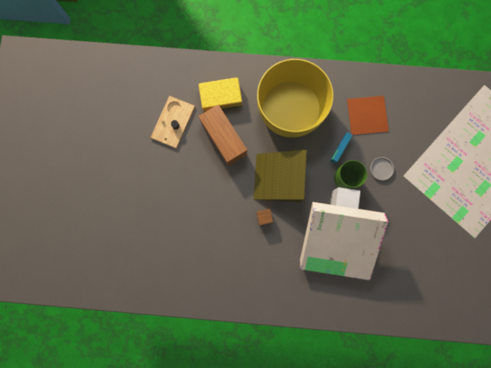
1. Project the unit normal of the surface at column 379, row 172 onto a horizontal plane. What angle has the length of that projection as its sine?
about 1 deg
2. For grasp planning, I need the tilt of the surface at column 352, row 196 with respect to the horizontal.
about 0 deg
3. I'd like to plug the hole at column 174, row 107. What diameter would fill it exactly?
about 3 cm
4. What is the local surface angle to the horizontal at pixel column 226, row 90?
about 0 deg
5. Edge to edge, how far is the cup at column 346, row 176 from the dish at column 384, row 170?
about 3 cm
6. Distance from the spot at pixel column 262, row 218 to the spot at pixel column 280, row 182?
about 9 cm
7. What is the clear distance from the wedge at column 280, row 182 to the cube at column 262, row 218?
about 2 cm
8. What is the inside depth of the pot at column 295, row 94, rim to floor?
about 9 cm
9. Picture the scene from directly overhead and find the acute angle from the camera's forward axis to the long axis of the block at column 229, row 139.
about 27 deg
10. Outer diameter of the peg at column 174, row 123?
about 2 cm
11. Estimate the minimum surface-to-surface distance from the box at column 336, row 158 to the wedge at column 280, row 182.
about 6 cm
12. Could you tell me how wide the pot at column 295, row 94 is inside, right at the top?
about 16 cm
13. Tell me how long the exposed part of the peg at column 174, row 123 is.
about 2 cm
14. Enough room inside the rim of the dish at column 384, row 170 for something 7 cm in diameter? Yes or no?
no
